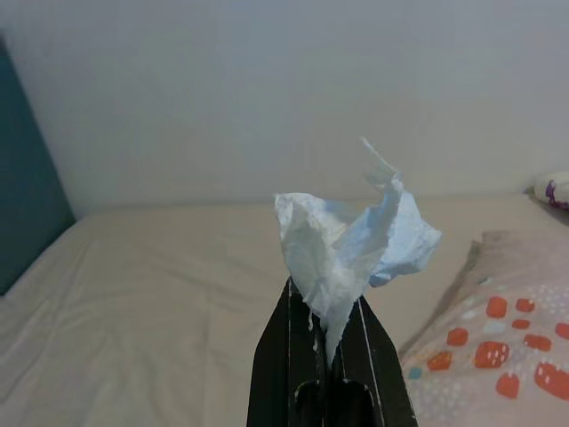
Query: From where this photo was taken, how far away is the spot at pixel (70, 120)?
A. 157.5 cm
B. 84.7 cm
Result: B. 84.7 cm
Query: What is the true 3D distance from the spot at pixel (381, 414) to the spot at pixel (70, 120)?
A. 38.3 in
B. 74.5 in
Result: A. 38.3 in
